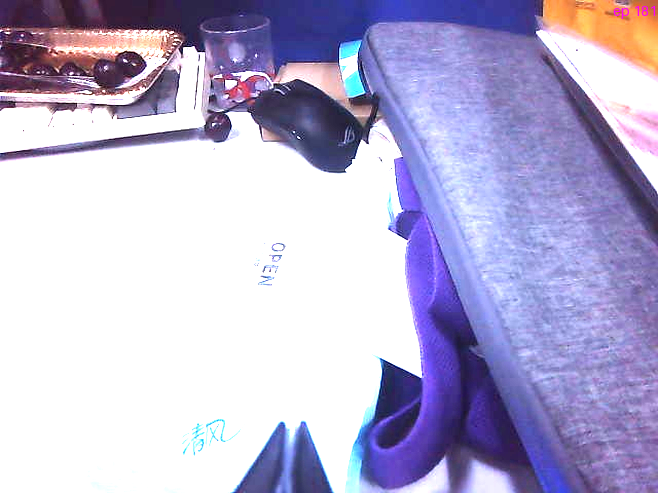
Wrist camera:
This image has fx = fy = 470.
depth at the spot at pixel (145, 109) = 18.0 inches.
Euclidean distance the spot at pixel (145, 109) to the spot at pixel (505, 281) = 15.6 inches.
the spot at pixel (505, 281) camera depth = 7.4 inches.
